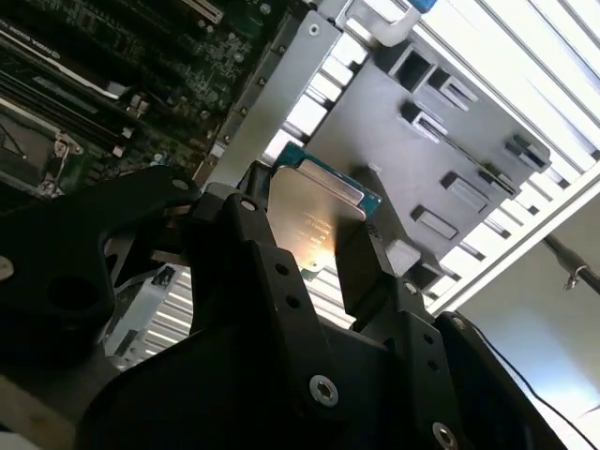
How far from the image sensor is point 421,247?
43.3cm

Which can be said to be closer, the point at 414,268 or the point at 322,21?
the point at 322,21

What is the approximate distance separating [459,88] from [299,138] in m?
0.150

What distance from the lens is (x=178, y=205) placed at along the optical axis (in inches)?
3.92

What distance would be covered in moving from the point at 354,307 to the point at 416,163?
0.930 ft

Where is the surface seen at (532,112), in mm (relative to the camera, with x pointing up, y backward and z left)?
(110, -363, -231)

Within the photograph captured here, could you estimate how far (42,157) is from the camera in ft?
1.119

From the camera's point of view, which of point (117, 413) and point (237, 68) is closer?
point (117, 413)

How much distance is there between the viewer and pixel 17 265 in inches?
2.41

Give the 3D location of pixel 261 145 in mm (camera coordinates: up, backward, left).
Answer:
(40, -189, 19)

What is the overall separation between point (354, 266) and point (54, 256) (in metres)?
0.100

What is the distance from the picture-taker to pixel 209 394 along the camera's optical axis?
62 millimetres

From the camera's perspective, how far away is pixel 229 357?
70 mm

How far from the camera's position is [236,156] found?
0.192 metres

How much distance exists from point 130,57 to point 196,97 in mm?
58

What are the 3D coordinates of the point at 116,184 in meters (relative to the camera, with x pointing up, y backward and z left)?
(0.010, -0.092, 0.046)

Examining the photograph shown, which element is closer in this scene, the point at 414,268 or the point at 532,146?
the point at 532,146

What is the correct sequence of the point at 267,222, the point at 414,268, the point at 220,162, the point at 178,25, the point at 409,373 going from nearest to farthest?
1. the point at 409,373
2. the point at 267,222
3. the point at 220,162
4. the point at 178,25
5. the point at 414,268

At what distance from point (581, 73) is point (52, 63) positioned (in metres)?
0.441

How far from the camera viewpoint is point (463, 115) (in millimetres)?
353

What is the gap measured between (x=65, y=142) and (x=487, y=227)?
45.1 centimetres

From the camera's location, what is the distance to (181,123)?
0.331m

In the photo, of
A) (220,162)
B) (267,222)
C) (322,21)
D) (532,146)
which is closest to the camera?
(267,222)
